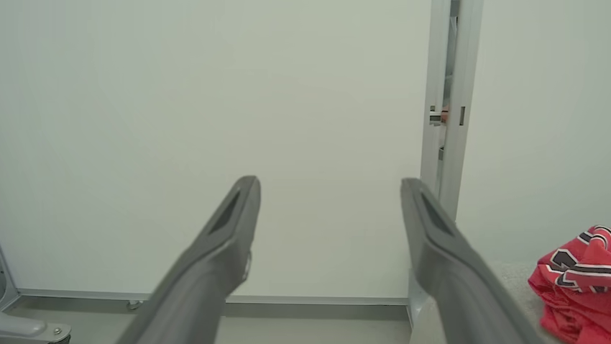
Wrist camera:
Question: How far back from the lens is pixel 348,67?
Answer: I'd say 0.62m.

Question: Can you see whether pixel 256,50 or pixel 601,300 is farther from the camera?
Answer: Pixel 256,50, by depth.

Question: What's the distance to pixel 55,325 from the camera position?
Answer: Estimated at 0.75m.

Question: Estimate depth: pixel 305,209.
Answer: Somewhere near 0.72m.

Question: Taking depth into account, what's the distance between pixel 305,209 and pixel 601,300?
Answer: About 0.50m, straight-line.

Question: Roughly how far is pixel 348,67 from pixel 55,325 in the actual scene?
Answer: I get 0.80m.

